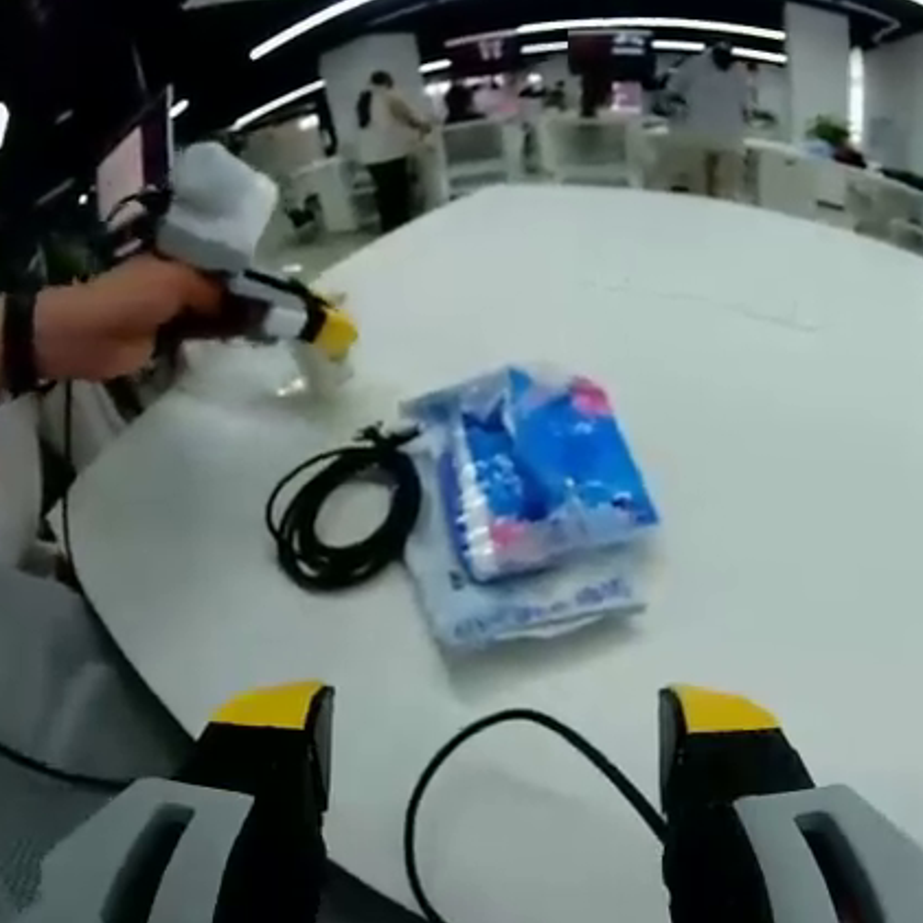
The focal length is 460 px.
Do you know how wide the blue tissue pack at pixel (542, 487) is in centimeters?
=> 11.9 centimeters
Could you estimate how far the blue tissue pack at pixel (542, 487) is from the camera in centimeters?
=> 24.3 centimeters
